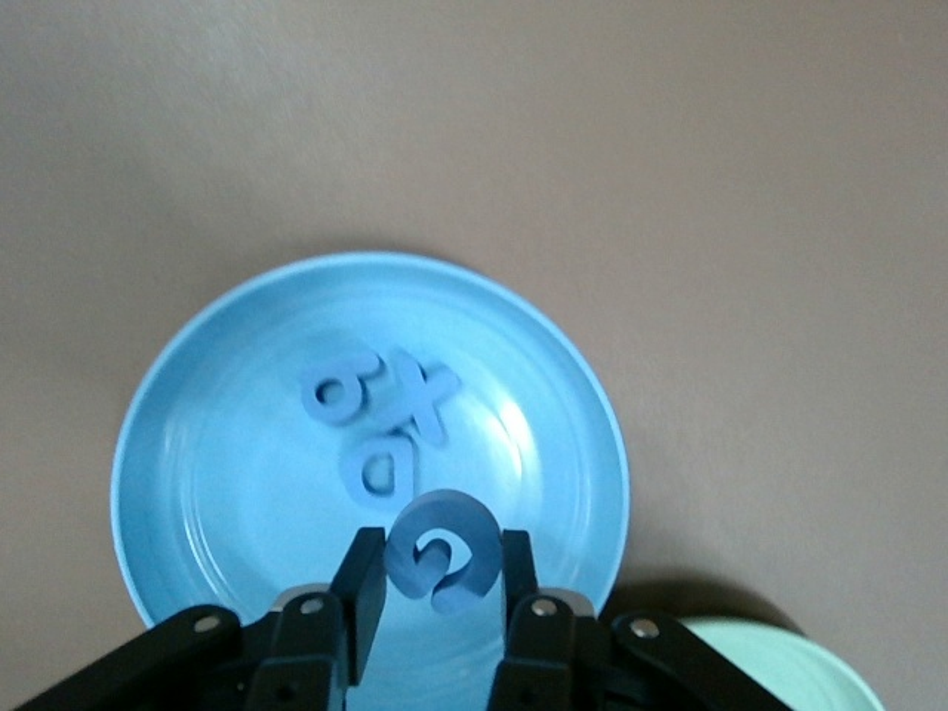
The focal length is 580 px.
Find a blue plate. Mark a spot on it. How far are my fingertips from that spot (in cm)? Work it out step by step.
Where the fingertips would meet: pixel (442, 578), depth ≈ 16.4 cm
Blue plate: pixel (234, 510), depth ≈ 23.6 cm
Ahead = object depth − fingertip depth = 23.6 − 16.4 = 7.2 cm
Right of the fingertips ≈ -9.0 cm
Down from the fingertips ≈ -0.1 cm
Distance = √(ahead² + right² + down²) = √(7.2² + (-9.0)² + (-0.1)²) = 11.5 cm
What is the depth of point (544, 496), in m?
0.244
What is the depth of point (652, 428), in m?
0.253
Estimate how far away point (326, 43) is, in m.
0.221
